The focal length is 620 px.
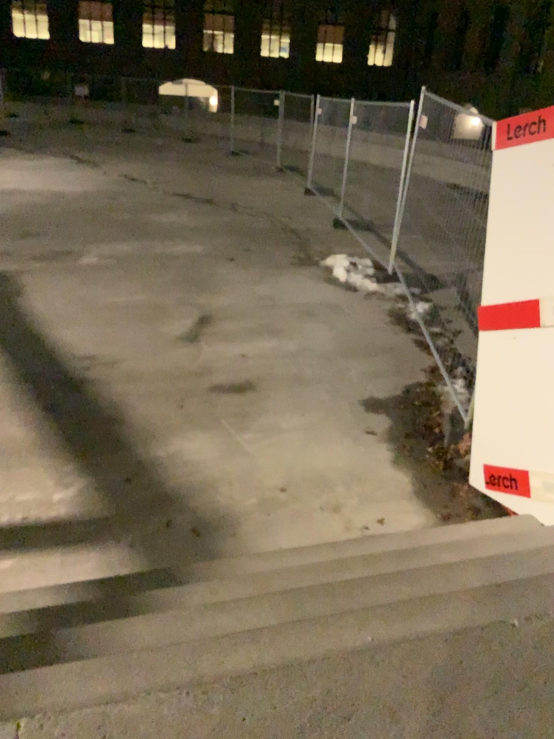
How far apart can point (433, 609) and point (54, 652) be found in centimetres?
122

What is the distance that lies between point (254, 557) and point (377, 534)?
698mm

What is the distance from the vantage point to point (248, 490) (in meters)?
3.64

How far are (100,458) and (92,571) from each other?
1.10m

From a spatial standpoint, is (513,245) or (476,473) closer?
(513,245)

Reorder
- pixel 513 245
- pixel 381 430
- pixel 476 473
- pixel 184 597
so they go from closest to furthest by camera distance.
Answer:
pixel 184 597 → pixel 513 245 → pixel 476 473 → pixel 381 430

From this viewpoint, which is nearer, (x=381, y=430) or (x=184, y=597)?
(x=184, y=597)

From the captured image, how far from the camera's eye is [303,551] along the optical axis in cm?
297

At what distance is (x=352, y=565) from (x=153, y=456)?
1.68m

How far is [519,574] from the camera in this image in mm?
2289

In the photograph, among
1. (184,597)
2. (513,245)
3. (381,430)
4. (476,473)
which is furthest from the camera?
(381,430)

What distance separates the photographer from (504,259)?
341cm

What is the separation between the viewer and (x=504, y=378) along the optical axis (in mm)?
3496

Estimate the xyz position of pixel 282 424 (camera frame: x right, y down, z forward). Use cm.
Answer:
(5, 44, 434)

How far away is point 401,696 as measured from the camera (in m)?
1.56

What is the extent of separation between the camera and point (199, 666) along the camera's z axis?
1752 millimetres

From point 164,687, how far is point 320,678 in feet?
1.34

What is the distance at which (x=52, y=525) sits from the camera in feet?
10.7

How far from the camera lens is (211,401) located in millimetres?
4555

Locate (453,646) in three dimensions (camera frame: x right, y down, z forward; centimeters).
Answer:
(49, 79, 172)

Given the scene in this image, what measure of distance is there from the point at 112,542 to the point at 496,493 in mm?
2129

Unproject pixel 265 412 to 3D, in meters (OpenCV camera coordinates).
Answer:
(-0.08, 0.37, 4.47)
